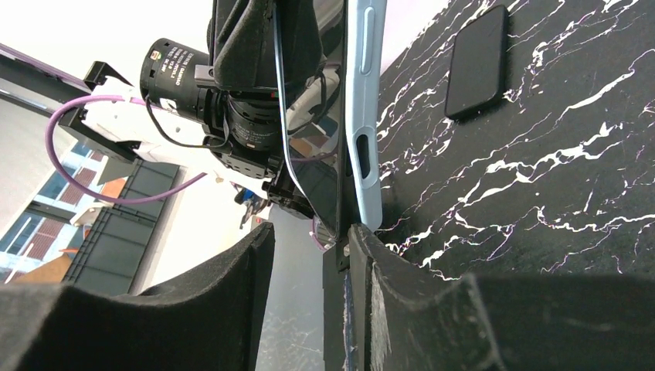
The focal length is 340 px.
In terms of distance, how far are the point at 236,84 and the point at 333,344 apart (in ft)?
1.28

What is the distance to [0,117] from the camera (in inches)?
96.41

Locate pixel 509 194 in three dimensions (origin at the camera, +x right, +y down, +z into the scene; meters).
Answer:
(0.174, 0.005, 0.320)

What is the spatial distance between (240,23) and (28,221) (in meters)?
2.94

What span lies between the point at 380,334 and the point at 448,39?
53.8cm

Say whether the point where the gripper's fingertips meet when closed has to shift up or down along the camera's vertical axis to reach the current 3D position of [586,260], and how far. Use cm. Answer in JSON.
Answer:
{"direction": "down", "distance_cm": 3.6}

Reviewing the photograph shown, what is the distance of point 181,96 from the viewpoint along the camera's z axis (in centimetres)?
26.3

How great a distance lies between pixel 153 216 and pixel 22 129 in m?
1.29

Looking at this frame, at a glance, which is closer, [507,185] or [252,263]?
[252,263]

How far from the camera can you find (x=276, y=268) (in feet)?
2.36

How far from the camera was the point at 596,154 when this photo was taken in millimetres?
268

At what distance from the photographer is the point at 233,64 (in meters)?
0.16

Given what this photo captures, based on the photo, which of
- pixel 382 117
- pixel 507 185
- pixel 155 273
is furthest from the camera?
pixel 155 273

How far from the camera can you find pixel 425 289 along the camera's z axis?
0.239ft

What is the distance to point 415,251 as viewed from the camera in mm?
394

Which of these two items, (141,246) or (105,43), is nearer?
(105,43)

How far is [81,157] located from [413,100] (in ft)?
9.67

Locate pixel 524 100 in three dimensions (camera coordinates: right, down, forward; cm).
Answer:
(20.5, -9.3, 34.7)

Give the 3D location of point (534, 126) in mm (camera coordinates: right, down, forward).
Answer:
(202, -61, 326)

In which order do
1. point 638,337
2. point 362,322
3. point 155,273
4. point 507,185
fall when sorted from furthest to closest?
1. point 155,273
2. point 507,185
3. point 362,322
4. point 638,337

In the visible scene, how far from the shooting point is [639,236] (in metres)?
0.23

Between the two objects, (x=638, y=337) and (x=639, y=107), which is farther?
(x=639, y=107)

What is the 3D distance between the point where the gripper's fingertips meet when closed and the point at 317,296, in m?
0.42

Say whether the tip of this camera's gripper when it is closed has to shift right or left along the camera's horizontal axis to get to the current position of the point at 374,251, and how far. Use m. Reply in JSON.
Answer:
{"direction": "right", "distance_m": 0.022}

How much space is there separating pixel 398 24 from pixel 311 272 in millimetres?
474

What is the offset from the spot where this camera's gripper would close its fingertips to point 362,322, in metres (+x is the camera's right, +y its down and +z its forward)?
(0.018, 0.023, -0.049)

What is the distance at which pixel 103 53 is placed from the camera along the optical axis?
0.64 metres
